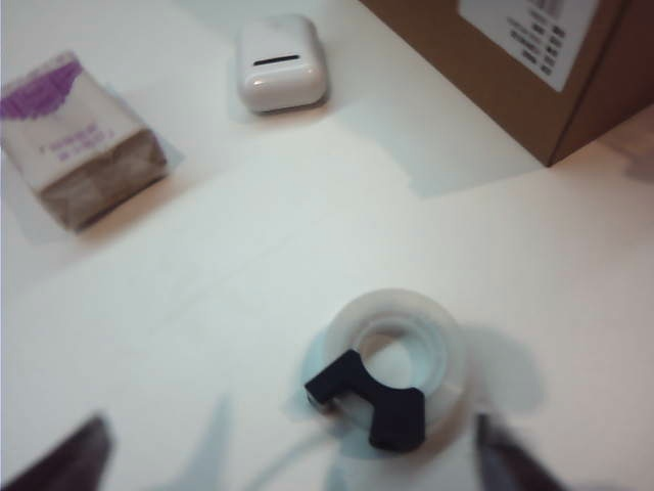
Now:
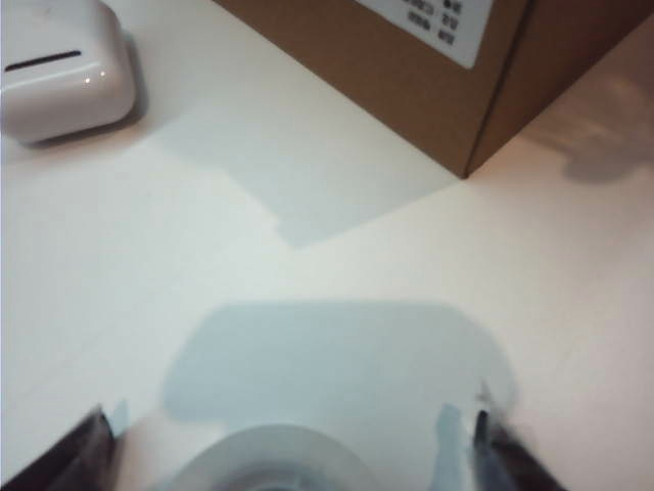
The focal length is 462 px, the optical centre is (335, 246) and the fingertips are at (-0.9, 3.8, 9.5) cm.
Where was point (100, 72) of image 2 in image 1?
[308, 70]
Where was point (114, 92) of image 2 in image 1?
[316, 84]
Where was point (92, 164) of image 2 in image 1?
[294, 129]
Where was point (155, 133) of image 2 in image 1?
[336, 113]
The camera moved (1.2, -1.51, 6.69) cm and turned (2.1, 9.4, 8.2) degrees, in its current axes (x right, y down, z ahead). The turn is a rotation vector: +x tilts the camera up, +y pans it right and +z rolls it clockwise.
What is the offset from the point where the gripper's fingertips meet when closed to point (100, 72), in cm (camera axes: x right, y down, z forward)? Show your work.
Same point in image 1: (308, 70)
Lens distortion: small
Without the rotation = (308, 70) rotated by (-2.1, -9.4, -8.2) degrees = (207, 96)
Disparity in x = 207 − 100 = 107 px
Pixels from centre = 207 − 335 = -128 px
Depth = (focal length × move right − pixels from centre × move ahead) / disparity = (462 × 1.2 − (-128) × 6.69) / 107 = (554.4 − (-856.32)) / 107 = 1410.72 / 107 = 13.2 cm
Right of the camera = (x − centre x) × depth / focal length = (100 − 335) × 13.2 / 462 = -6.7 cm
Down from the camera = (y − centre y) × depth / focal length = (72 − 246) × 13.2 / 462 = -5.0 cm
From the fingertips = (right, down, depth) − fingertips = (-6.7, -5.0, 13.2) − (-0.9, 3.8, 9.5) = (-5.8, -8.8, 3.7) cm
Between the fingers? no
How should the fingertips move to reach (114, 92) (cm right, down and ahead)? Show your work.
Same point in image 1: (316, 84)
Lens distortion: small
Without the rotation = (316, 84) rotated by (-2.1, -9.4, -8.2) degrees = (218, 109)
Disparity in x = 218 − 114 = 104 px
Pixels from centre = 218 − 335 = -117 px
Depth = (focal length × move right − pixels from centre × move ahead) / disparity = (462 × 1.2 − (-117) × 6.69) / 104 = (554.4 − (-782.73)) / 104 = 1337.13 / 104 = 12.9 cm
Right of the camera = (x − centre x) × depth / focal length = (114 − 335) × 12.9 / 462 = -6.2 cm
Down from the camera = (y − centre y) × depth / focal length = (92 − 246) × 12.9 / 462 = -4.3 cm
From the fingertips = (right, down, depth) − fingertips = (-6.2, -4.3, 12.9) − (-0.9, 3.8, 9.5) = (-5.3, -8.1, 3.4) cm
Between the fingers? no
